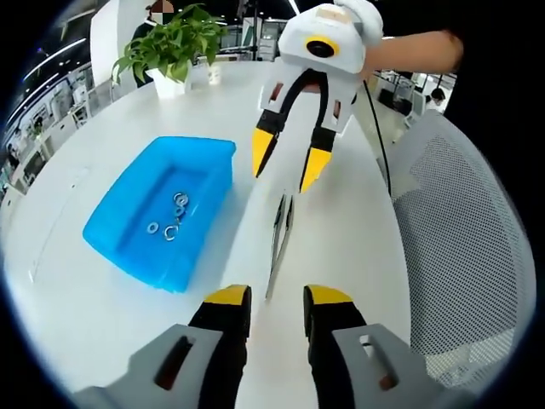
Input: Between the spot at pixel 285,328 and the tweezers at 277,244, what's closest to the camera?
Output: The spot at pixel 285,328.
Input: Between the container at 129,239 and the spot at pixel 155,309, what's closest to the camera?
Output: The spot at pixel 155,309.
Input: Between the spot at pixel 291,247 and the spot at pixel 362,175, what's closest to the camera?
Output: The spot at pixel 291,247.
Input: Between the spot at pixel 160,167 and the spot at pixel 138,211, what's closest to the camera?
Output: The spot at pixel 138,211.
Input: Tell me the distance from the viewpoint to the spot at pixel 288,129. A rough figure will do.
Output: Roughly 0.33 m.
